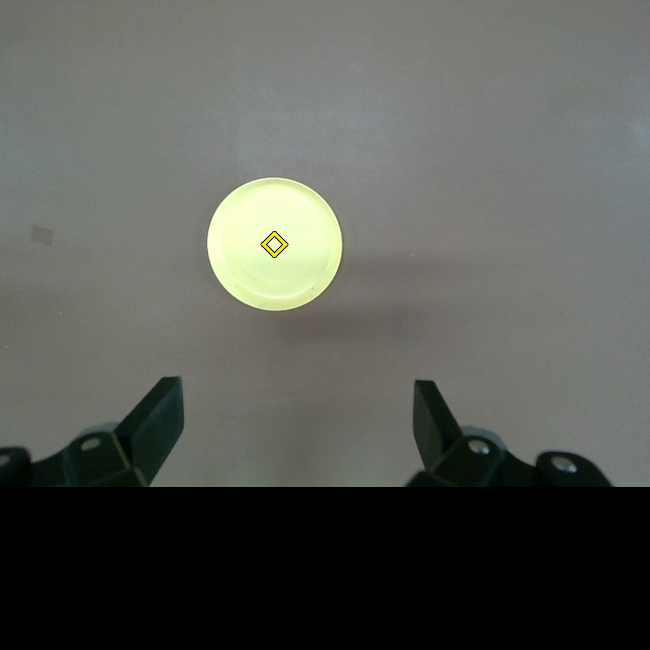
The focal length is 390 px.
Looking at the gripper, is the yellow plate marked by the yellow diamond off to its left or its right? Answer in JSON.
{"estimate": "left"}
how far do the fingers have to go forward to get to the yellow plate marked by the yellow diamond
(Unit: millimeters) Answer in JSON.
{"estimate_mm": 400}
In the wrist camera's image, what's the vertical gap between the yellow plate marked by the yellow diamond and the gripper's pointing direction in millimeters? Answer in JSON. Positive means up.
{"up_mm": 15}
